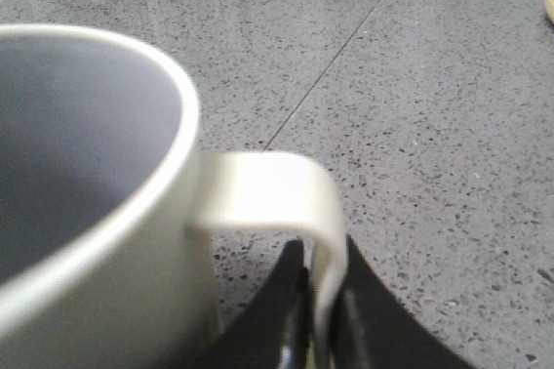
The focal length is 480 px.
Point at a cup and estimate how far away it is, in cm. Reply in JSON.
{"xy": [113, 200], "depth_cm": 11.5}
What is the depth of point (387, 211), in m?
0.19
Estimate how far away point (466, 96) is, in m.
0.26
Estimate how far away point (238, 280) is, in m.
0.17
